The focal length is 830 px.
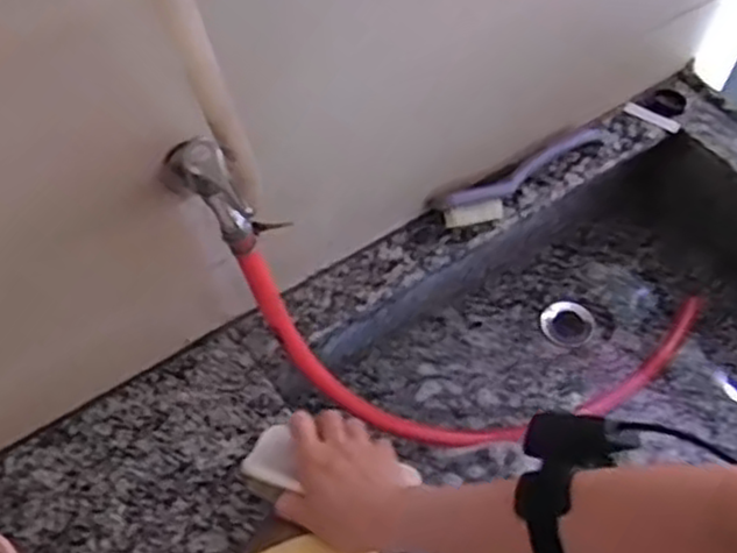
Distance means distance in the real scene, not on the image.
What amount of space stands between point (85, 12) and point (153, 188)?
0.575 feet

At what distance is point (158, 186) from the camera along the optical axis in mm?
599

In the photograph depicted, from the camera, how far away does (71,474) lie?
0.718 meters

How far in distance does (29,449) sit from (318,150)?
572mm

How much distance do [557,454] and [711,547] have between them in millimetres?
125

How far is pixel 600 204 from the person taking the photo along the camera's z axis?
1.075 meters

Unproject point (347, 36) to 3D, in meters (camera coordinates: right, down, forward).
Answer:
(-0.028, -0.299, 1.039)

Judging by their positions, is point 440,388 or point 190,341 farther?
point 440,388

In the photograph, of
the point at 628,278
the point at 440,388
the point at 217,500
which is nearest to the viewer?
the point at 217,500

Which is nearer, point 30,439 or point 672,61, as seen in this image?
point 30,439

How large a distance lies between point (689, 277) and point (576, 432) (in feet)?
1.935

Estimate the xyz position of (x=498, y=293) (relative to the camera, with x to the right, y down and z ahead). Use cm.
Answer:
(15.5, 2.1, 102.3)

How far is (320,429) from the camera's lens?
70.7 centimetres

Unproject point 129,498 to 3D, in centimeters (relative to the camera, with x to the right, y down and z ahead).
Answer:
(-20.8, 19.2, 70.7)

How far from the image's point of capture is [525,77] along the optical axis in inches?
42.19

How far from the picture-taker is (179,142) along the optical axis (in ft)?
1.885

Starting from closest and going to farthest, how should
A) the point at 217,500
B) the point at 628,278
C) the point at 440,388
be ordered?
the point at 217,500, the point at 440,388, the point at 628,278

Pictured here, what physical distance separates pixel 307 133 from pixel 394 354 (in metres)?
0.336

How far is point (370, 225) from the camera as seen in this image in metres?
1.207

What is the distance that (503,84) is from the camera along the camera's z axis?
42.58 inches

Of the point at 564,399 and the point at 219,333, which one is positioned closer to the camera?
the point at 219,333

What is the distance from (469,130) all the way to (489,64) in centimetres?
10.3

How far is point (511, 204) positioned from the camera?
0.898 metres
